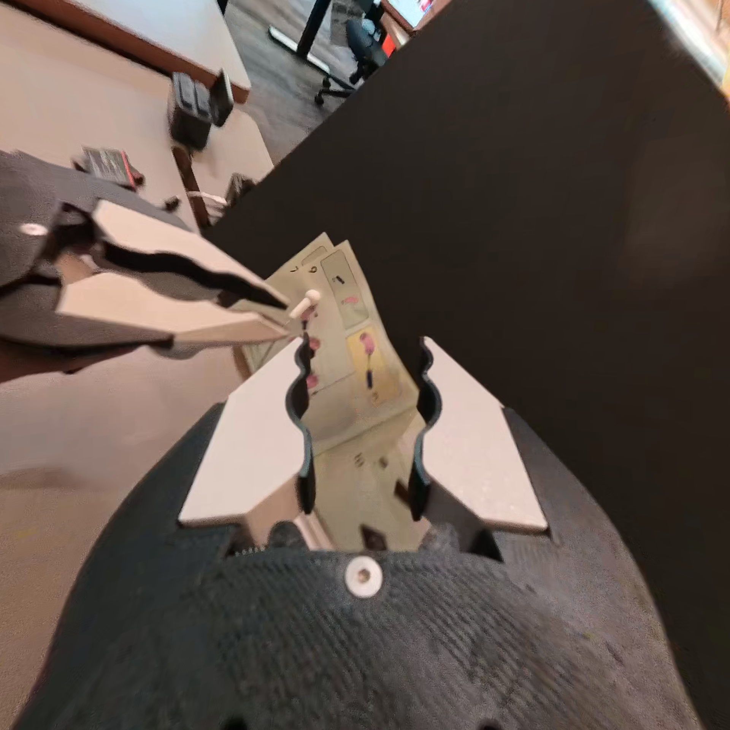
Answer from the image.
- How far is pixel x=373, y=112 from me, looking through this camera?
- Pixel x=373, y=112 is at a depth of 0.191 meters.
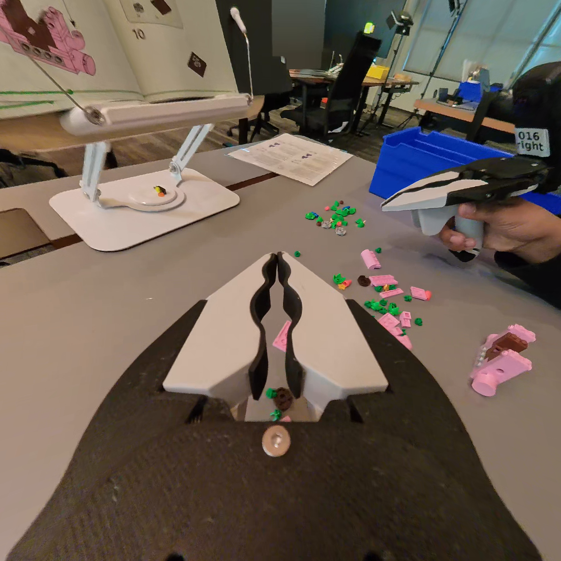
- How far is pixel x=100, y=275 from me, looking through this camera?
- Pixel x=100, y=275 is at a depth of 0.250 meters.
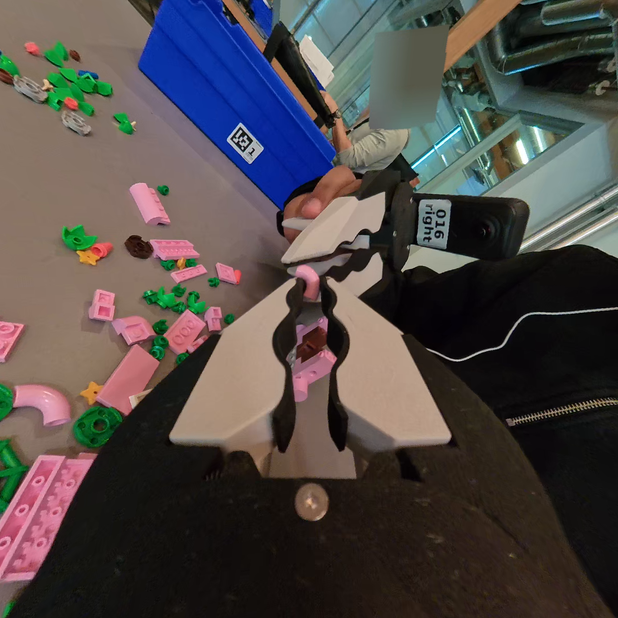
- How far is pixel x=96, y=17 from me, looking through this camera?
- Pixel x=96, y=17 is at a depth of 0.321 meters.
